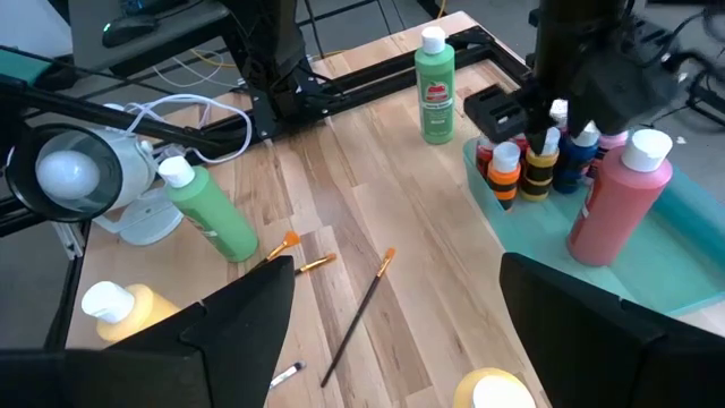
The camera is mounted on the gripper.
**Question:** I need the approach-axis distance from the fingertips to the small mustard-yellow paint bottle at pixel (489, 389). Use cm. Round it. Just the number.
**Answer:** 6

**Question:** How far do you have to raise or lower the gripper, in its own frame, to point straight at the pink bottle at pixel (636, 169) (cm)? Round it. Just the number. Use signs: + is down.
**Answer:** 2

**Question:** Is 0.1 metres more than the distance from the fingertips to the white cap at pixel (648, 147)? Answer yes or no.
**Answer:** No.

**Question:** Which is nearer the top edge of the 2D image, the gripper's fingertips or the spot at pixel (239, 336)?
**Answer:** The gripper's fingertips.

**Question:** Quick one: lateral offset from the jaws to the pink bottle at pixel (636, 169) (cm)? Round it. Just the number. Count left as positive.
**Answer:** -20

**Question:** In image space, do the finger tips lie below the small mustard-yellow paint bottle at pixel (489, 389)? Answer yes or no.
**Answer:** No.

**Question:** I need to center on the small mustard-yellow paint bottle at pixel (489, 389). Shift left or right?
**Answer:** right

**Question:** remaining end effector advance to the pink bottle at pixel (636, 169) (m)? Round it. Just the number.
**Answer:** 0.19

